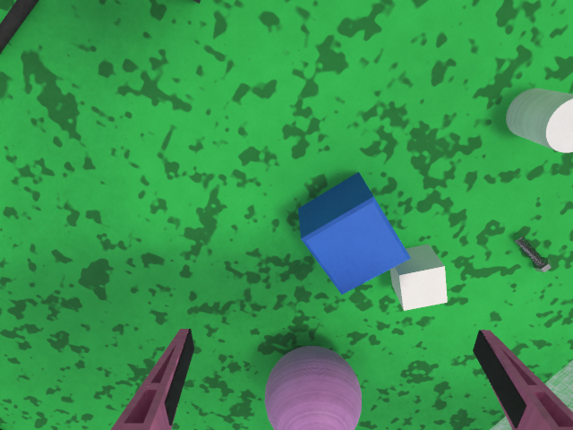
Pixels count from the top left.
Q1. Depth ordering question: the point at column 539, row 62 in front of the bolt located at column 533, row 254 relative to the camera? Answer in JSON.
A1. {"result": true}

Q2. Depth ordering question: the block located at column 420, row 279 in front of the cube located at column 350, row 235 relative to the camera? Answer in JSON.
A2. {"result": false}

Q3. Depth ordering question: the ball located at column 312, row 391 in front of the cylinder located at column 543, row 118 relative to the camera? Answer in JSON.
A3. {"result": false}

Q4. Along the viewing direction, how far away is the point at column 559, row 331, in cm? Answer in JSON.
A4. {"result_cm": 24}

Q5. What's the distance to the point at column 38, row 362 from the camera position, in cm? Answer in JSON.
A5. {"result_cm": 25}

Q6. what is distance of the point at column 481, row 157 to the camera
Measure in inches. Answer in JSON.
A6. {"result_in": 8}

